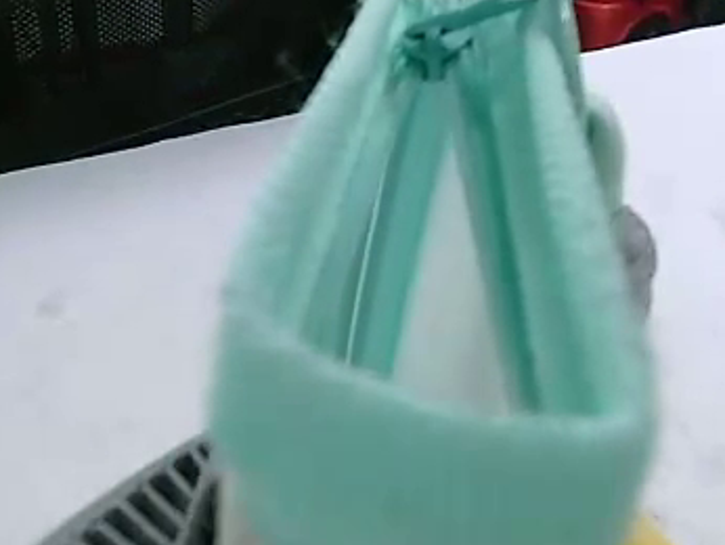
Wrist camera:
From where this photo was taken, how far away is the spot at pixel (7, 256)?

around 40.8 cm

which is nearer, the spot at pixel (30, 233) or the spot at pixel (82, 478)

the spot at pixel (82, 478)

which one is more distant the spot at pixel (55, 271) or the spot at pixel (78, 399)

the spot at pixel (55, 271)

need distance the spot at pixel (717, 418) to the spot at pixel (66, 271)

around 26.7 cm

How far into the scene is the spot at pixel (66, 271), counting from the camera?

around 40.0 cm

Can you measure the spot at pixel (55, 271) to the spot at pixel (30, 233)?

around 3.2 cm

